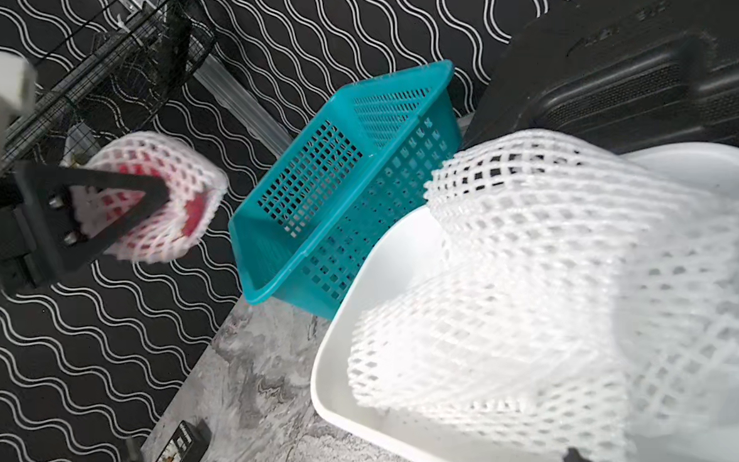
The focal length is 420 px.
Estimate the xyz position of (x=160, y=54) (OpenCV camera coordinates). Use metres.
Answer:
(-0.307, -0.241, 0.620)

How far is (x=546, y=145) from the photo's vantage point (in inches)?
7.51

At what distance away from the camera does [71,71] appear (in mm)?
639

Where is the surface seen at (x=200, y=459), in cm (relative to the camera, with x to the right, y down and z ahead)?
(-18.9, 23.8, 45.8)

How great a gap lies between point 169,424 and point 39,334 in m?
0.227

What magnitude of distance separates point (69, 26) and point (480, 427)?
2.610 feet

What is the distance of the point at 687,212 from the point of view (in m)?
0.149

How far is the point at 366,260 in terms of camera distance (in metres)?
0.346

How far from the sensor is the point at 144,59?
28.01 inches

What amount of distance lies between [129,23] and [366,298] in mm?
650

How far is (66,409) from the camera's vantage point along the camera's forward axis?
1.973ft

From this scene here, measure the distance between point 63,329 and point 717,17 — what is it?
30.76 inches

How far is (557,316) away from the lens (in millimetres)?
181

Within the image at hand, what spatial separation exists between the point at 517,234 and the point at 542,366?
0.054m

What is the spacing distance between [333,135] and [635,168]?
0.535 meters

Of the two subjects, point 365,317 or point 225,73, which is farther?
point 225,73

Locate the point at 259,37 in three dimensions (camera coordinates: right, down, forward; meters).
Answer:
(-0.179, -0.291, 0.691)

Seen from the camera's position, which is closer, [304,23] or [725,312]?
[725,312]

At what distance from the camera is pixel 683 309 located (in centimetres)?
15.4

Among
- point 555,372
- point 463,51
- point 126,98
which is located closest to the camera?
point 555,372

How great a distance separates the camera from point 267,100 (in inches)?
31.47

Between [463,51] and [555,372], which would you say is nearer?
[555,372]

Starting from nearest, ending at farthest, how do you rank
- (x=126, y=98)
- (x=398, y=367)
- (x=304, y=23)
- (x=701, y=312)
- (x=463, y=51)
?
(x=701, y=312) < (x=398, y=367) < (x=463, y=51) < (x=304, y=23) < (x=126, y=98)
